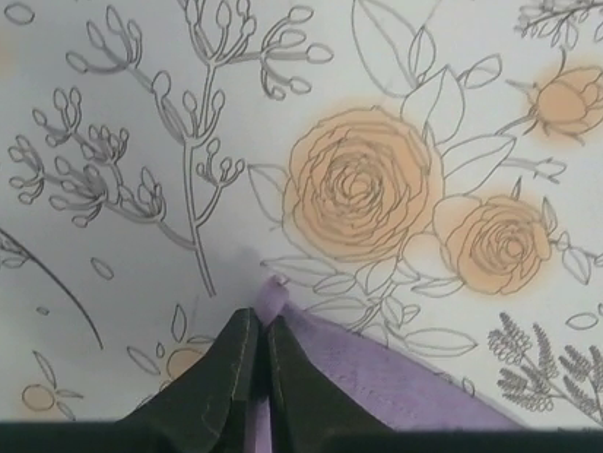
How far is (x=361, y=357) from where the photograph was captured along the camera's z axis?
0.16 meters

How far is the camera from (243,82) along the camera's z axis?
0.14 metres

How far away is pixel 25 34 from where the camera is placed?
128 mm

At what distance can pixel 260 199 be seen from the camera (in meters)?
0.14

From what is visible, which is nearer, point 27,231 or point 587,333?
point 27,231

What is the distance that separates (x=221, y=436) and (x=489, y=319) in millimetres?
108

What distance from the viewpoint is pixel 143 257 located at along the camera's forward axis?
143 millimetres

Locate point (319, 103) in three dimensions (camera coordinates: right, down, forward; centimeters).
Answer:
(0.4, -2.9, 13.9)

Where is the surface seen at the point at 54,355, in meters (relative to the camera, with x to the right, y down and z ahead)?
(-0.065, 0.034, 0.146)

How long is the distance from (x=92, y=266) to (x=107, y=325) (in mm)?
16

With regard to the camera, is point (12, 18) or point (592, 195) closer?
point (12, 18)

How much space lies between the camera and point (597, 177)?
15.2 cm

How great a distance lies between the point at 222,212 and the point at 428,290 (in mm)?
58

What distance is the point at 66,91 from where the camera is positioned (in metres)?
0.13

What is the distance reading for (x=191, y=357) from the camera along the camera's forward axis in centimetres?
15.1

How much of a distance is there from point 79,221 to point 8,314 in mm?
32

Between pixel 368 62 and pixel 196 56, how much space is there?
0.04m

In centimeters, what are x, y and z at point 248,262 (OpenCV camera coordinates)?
(-1.4, 0.9, 14.7)

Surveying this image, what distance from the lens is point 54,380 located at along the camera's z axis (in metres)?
0.15
